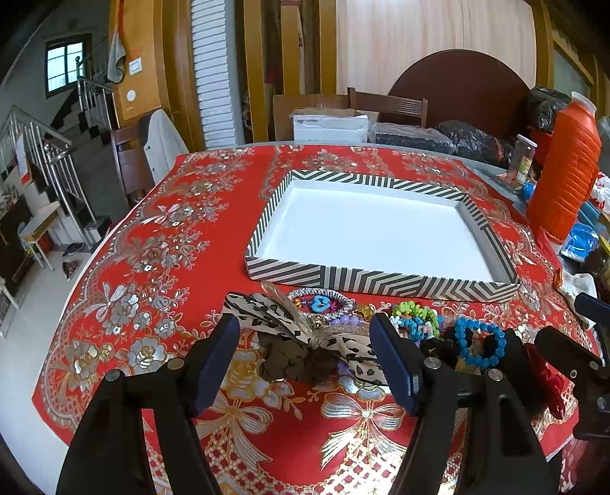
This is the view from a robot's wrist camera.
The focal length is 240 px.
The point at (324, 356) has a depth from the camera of 0.164 m.
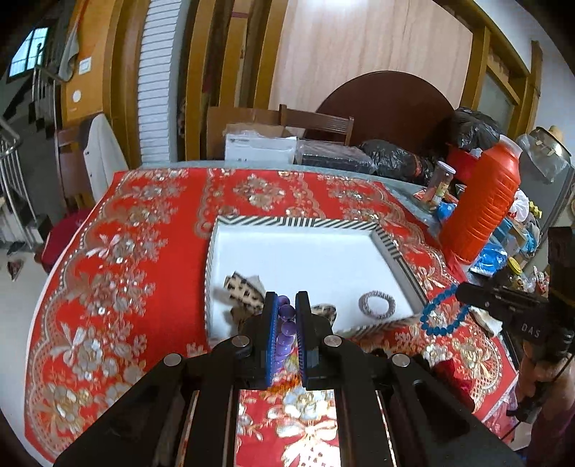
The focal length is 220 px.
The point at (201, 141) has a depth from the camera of 1.041 m.
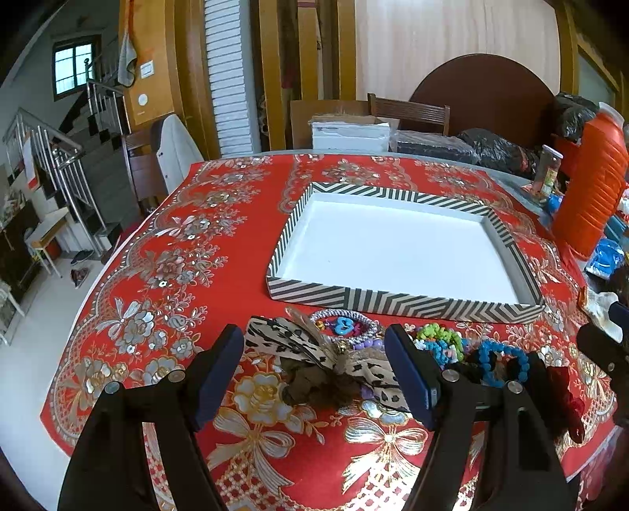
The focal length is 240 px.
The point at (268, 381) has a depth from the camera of 0.192 m.
